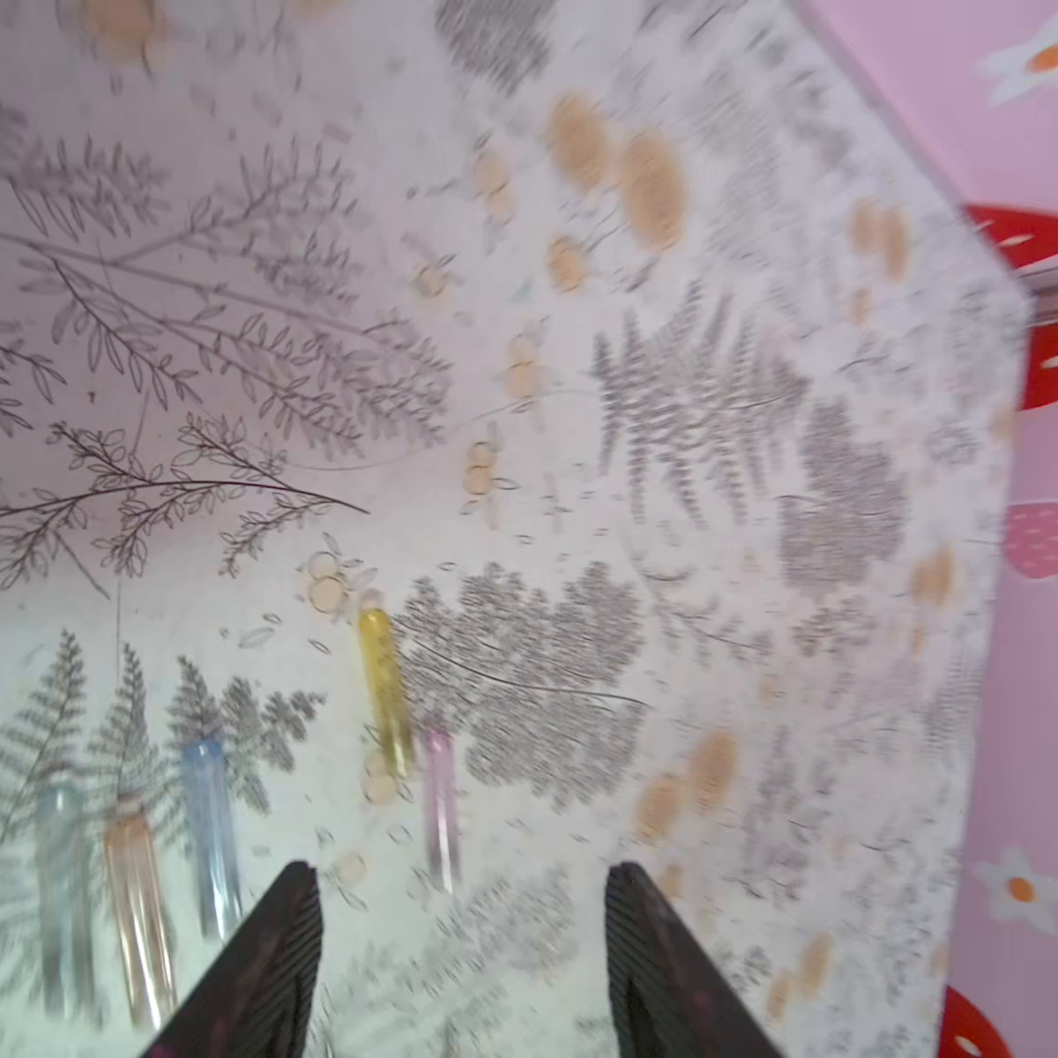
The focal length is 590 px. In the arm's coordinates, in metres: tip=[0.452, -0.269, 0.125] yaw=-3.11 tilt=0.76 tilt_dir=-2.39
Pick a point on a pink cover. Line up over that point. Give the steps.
Pink cover: at (442, 806)
Where the gripper would land: (293, 746)
Error right in the image ~ 0.048 m
Error up in the image ~ -0.028 m
Image right, in the arm's axes = (cos(yaw), sin(yaw)) = (cos(-3.11), sin(-3.11)) = (-1.000, -0.032)
Image up, in the arm's axes = (-sin(yaw), cos(yaw)) = (0.032, -1.000)
Move = error right * image right + error up * image up = 0.048 * (-1.000, -0.032) + (-0.028) * (0.032, -1.000) = (-0.049, 0.026) m
New position = tip + move = (0.452, -0.269) + (-0.049, 0.026) = (0.403, -0.243) m
Distance to move = sqrt((-0.049)**2 + 0.026**2) = 0.055 m
Lined up already (within 0.02 m)? 0.055 >= 0.02, so no
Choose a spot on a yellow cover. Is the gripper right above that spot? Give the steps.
Yellow cover: at (384, 686)
Where the gripper would land: (293, 746)
Error right in the image ~ 0.026 m
Error up in the image ~ 0.012 m
Image right, in the arm's axes = (cos(yaw), sin(yaw)) = (cos(-3.11), sin(-3.11)) = (-1.000, -0.032)
Image up, in the arm's axes = (-sin(yaw), cos(yaw)) = (0.032, -1.000)
Move = error right * image right + error up * image up = 0.026 * (-1.000, -0.032) + 0.012 * (0.032, -1.000) = (-0.026, -0.013) m
New position = tip + move = (0.452, -0.269) + (-0.026, -0.013) = (0.426, -0.282) m
Distance to move = sqrt((-0.026)**2 + (-0.013)**2) = 0.029 m
Lined up (within 0.02 m)? 0.029 >= 0.02, so no
